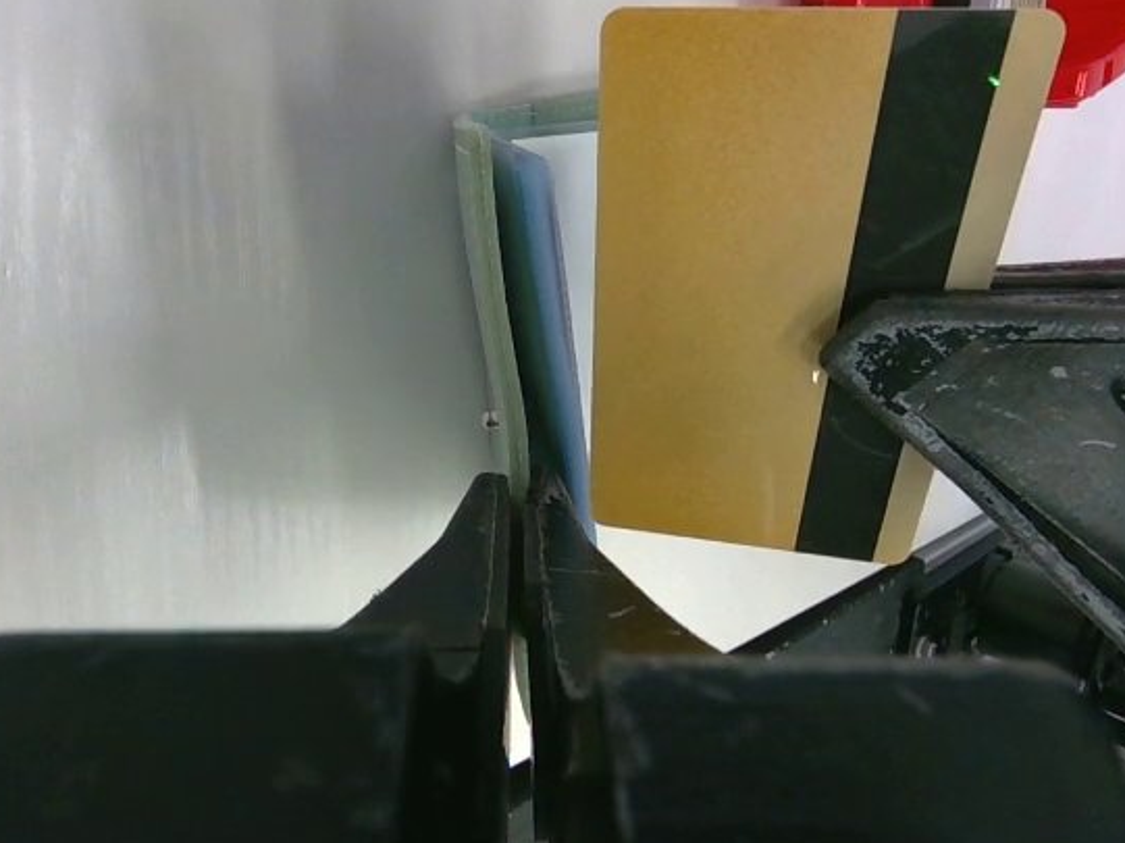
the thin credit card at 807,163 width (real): 0.052m.
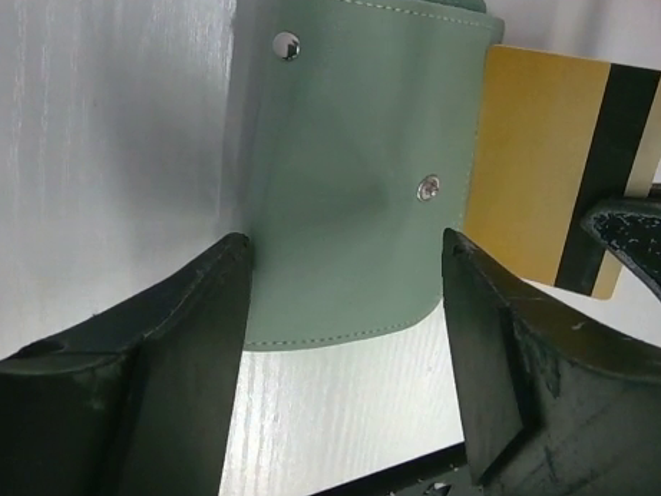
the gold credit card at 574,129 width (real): 0.052m.
